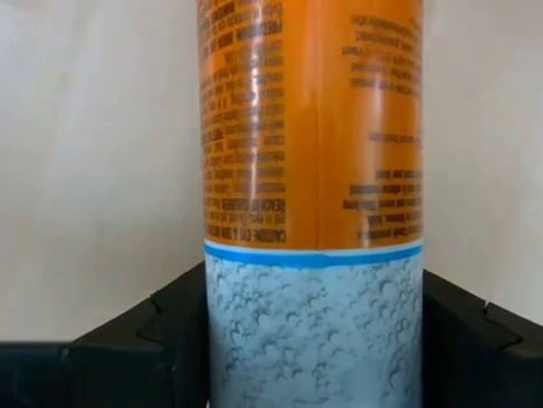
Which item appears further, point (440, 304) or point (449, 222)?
point (449, 222)

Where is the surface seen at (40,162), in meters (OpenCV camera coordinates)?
(-0.065, -0.012, 0.102)

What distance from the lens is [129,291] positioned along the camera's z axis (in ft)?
0.353

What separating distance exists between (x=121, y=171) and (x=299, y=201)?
2.49 inches

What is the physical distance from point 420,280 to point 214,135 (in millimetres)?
51

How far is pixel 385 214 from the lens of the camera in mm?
66

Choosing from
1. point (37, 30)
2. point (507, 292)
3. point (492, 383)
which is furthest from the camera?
point (507, 292)

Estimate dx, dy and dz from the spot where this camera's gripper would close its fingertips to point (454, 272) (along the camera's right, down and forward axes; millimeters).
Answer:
(50, 2, 11)

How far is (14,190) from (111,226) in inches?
1.11

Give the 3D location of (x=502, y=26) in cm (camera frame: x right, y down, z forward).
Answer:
(7.2, -5.5, 11.4)

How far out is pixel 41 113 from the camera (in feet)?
0.332

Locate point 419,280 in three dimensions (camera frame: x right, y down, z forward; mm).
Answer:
(30, 16, 74)

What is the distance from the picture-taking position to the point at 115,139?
104 mm

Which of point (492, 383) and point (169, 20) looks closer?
point (492, 383)

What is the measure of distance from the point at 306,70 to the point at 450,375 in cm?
6.4

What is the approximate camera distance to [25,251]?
0.341ft

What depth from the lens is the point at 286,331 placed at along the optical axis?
0.210 ft

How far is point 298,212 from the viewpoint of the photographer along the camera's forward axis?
0.064 meters

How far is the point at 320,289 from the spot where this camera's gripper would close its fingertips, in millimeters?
46

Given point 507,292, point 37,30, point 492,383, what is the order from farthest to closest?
point 507,292 → point 37,30 → point 492,383

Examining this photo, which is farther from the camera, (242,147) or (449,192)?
(449,192)

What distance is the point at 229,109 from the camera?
0.227 feet

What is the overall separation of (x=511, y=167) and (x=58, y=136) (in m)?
0.140

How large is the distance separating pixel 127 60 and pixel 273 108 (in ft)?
0.198

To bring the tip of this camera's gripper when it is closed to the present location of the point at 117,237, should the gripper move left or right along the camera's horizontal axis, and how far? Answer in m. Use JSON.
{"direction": "left", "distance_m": 0.055}

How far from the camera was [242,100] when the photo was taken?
0.067 meters
